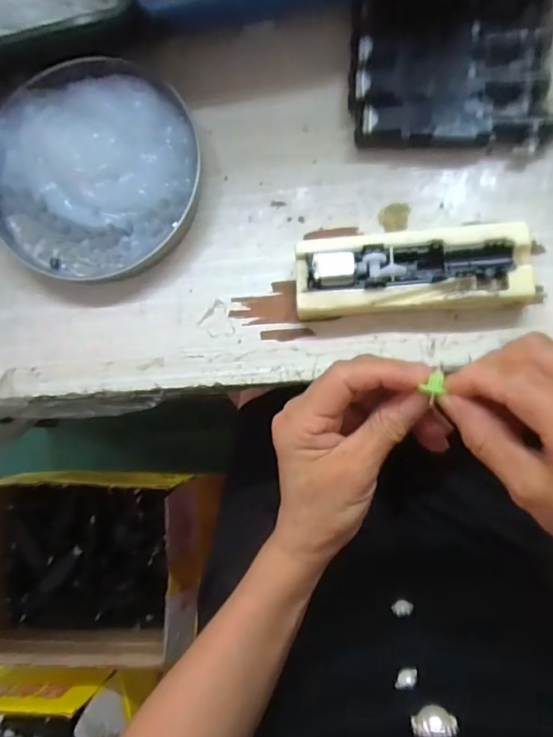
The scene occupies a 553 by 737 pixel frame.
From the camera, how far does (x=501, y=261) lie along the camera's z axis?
1.017 feet

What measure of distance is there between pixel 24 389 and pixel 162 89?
0.22 meters

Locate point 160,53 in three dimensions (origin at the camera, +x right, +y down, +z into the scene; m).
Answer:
(-0.076, -0.207, 0.378)

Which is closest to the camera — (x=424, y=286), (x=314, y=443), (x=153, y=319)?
(x=314, y=443)

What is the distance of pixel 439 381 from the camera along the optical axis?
237 millimetres

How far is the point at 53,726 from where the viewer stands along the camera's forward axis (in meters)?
0.58

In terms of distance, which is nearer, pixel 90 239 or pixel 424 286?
pixel 424 286

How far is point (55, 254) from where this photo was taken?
373 mm

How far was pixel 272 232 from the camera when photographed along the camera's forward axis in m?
0.35

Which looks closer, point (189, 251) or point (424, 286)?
point (424, 286)

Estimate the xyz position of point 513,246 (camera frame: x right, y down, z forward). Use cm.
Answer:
(13.9, -7.0, 30.9)

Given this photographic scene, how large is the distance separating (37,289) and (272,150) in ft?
0.60

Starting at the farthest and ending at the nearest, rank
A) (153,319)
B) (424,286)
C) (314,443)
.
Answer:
(153,319)
(424,286)
(314,443)

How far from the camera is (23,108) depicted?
1.196ft

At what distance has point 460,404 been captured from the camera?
0.744 feet

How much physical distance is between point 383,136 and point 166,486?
1.408 feet

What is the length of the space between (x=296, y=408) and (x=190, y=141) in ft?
0.69

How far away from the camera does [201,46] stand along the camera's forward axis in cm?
38.0

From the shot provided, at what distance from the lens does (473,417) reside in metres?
0.22

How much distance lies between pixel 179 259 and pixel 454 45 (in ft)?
0.69

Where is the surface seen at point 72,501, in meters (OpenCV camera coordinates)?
(-0.300, 0.198, 0.762)

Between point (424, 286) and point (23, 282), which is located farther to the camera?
point (23, 282)

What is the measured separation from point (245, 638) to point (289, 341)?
0.590 feet
